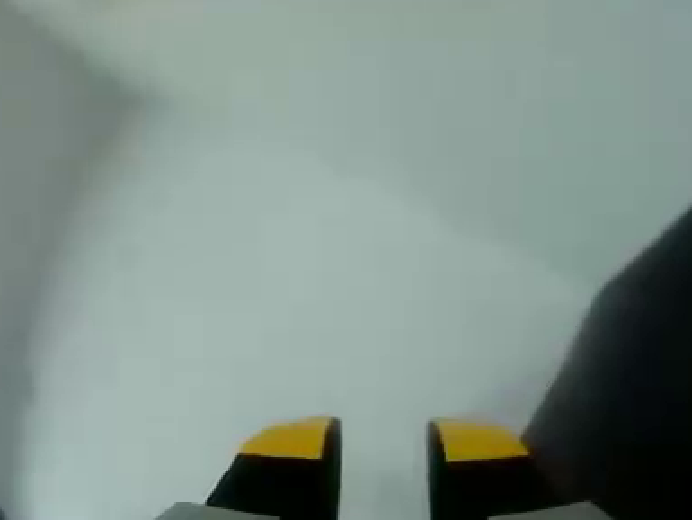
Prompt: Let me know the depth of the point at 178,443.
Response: Looks like 79.8cm.

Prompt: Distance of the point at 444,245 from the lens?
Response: Around 64.8cm.

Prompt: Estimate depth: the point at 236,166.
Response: Around 89.5cm.

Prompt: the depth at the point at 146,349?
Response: It's roughly 90.2cm from the lens.

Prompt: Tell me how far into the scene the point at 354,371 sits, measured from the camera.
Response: 66.6cm or so.

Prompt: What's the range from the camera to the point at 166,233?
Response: About 95.6cm.

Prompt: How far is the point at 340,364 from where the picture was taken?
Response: Roughly 68.0cm.

